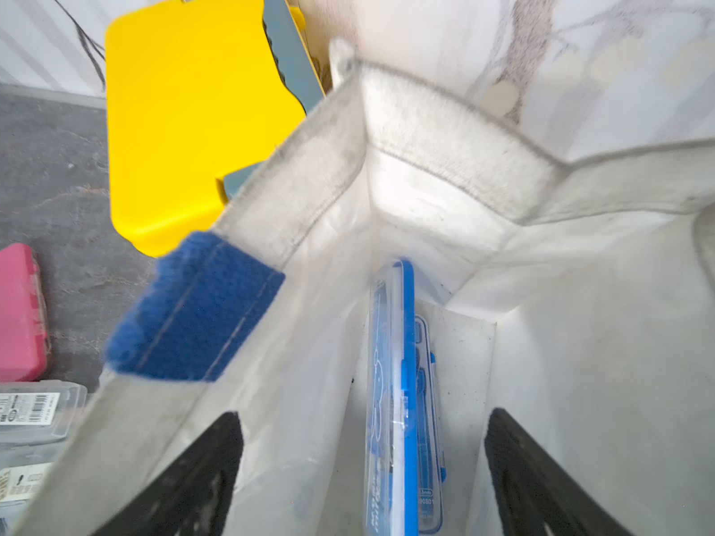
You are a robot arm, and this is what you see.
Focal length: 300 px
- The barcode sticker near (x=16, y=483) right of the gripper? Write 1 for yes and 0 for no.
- 0
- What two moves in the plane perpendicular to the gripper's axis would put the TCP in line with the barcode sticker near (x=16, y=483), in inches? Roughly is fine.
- left: 11 in / down: 7 in
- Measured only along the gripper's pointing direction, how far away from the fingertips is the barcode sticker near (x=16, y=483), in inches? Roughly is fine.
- 3 in
